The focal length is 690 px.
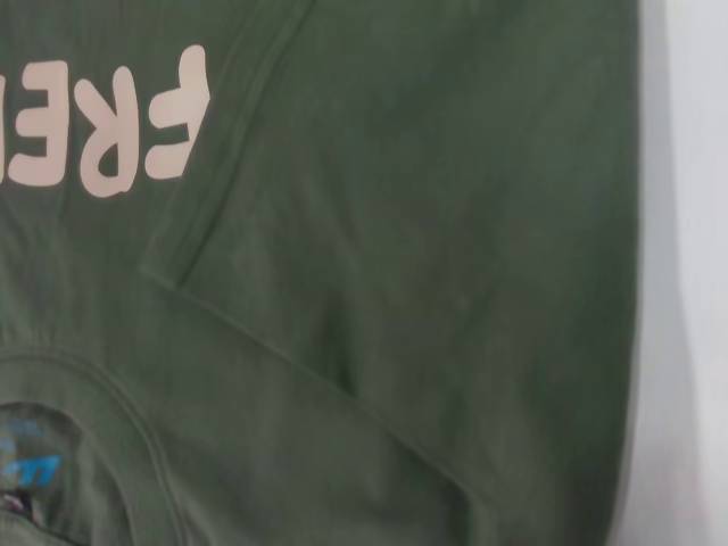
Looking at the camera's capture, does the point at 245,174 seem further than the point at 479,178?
Yes

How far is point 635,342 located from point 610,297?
0.55 inches

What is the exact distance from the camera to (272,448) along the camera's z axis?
0.237 metres

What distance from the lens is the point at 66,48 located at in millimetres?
299

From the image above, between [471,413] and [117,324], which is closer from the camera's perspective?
[471,413]

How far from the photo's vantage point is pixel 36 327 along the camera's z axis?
293 millimetres

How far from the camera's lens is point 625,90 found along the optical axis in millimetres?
196

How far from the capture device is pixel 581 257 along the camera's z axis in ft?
0.648

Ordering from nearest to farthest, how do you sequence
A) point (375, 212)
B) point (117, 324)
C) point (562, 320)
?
1. point (562, 320)
2. point (375, 212)
3. point (117, 324)

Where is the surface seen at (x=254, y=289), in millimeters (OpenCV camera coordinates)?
(-42, 5, 246)

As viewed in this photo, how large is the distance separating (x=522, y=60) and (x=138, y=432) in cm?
19.1

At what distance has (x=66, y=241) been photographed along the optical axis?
0.290 m

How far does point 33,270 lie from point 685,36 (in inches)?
10.29

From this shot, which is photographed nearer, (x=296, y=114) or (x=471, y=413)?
(x=471, y=413)

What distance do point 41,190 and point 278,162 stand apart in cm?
12.1

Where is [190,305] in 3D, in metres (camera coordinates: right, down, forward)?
(-0.067, 0.011, 0.258)

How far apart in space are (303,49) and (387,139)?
0.049 meters

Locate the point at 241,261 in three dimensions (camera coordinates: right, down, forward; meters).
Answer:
(-0.047, -0.005, 0.250)

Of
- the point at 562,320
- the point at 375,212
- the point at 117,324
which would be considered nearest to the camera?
the point at 562,320

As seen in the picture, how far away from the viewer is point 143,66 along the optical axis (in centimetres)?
27.8

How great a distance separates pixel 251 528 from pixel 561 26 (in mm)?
190

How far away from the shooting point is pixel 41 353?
29.0cm

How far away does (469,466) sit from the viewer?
20.6 cm
